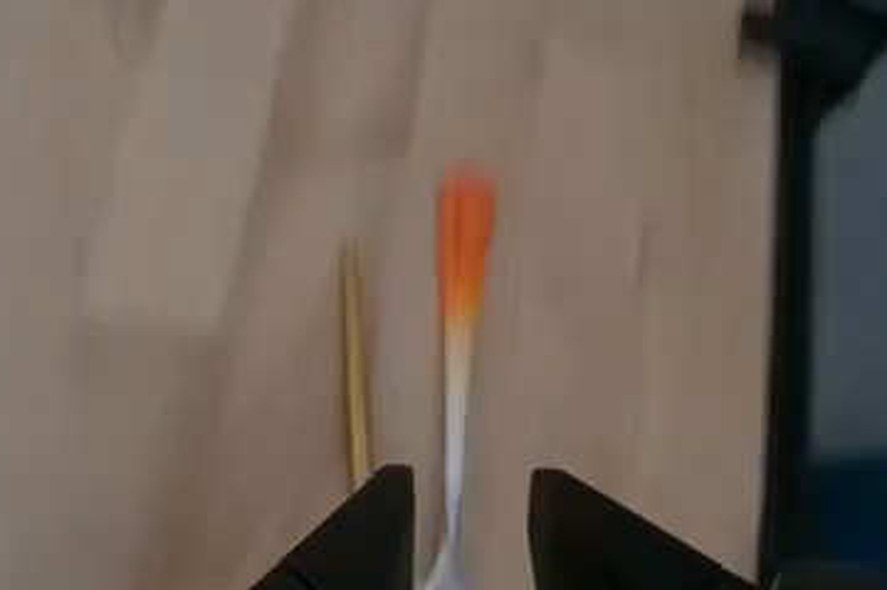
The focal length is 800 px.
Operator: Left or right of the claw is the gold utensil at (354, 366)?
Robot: left
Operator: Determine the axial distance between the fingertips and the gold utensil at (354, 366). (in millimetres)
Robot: 159
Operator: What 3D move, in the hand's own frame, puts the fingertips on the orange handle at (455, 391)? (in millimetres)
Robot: 5 to the right, 46 down and 164 forward
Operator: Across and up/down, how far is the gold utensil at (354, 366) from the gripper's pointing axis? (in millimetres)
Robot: 30 to the left and 35 down
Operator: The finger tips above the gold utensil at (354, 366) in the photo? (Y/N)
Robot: N
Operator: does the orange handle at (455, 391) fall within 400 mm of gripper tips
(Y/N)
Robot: Y
